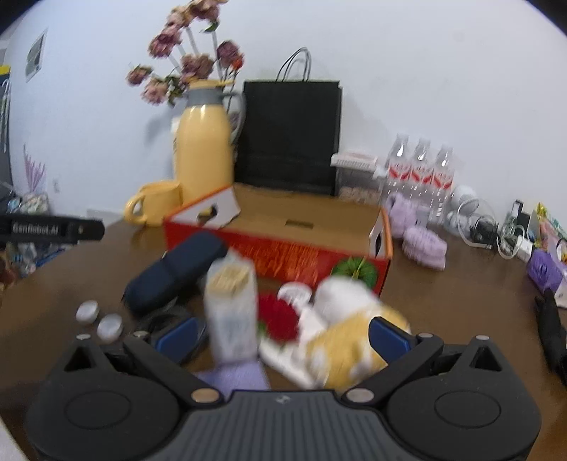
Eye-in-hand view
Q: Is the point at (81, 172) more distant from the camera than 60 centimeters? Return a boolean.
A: true
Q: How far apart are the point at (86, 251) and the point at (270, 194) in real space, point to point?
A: ~39.8 centimeters
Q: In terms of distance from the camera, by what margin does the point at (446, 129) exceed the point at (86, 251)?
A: About 14.1 centimeters.
